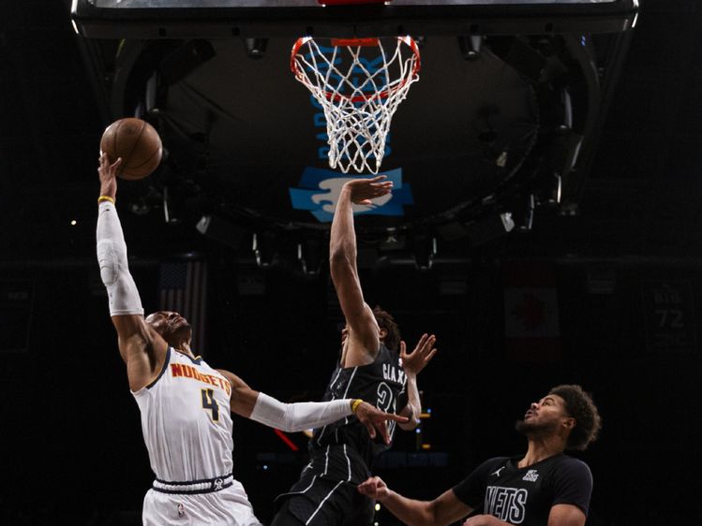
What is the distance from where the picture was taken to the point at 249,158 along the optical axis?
7864 mm

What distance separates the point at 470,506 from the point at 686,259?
8.97m

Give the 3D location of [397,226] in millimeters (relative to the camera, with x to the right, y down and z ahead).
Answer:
(451, -356, 8915)

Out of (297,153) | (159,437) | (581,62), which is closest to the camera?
(159,437)

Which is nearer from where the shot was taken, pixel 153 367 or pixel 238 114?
pixel 153 367

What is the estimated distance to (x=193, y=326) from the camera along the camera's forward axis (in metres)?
10.3

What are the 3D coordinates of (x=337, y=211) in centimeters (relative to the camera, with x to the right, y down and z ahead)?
(-6, -22, 406)

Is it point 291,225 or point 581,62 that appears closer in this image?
point 581,62

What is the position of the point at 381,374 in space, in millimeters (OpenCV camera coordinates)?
(137, 497, 4115)

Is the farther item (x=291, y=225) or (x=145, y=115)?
(x=291, y=225)

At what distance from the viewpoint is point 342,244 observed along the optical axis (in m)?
3.99

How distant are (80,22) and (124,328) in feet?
5.15

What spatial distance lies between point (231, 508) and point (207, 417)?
1.16 feet

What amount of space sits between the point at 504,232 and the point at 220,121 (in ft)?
9.20

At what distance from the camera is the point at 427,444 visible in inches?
494

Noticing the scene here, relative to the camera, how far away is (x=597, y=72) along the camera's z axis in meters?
6.39

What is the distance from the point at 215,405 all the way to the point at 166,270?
285 inches

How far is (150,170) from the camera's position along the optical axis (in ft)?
13.9

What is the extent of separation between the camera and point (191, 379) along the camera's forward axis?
361 centimetres

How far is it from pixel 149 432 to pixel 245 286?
8.76 m

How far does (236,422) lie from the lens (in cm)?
1268

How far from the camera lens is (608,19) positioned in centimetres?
413

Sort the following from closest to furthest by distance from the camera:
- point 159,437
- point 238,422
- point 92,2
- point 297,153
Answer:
1. point 159,437
2. point 92,2
3. point 297,153
4. point 238,422
